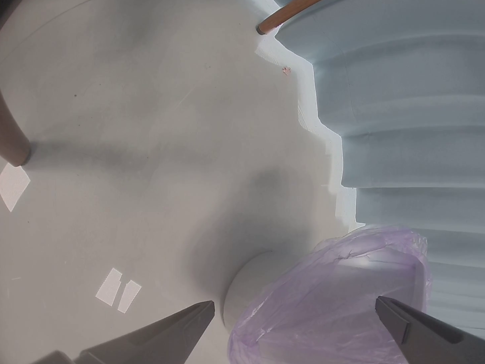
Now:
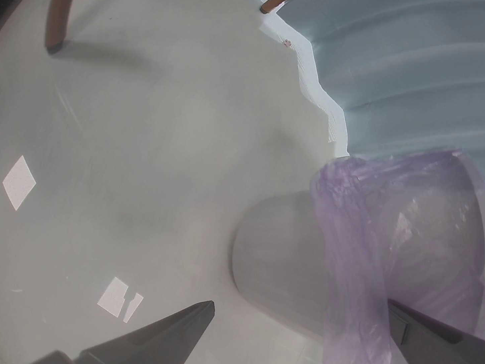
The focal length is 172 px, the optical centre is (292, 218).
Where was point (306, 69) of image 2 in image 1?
[305, 99]
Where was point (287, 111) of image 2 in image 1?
[283, 161]
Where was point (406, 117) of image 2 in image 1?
[404, 156]
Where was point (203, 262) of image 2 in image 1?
[217, 321]
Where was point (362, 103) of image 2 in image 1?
[362, 133]
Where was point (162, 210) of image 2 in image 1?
[183, 297]
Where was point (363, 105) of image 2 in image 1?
[362, 135]
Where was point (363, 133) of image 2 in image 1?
[359, 168]
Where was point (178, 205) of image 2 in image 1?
[194, 289]
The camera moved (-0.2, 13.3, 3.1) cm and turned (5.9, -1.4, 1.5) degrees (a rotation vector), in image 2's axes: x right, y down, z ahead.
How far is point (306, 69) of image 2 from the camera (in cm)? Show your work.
In image 1: (305, 99)
Lens distortion: too large to triangulate
Depth ≈ 35.0 cm
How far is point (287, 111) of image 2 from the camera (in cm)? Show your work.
In image 1: (283, 161)
Lens distortion: too large to triangulate
Depth ≈ 30.3 cm
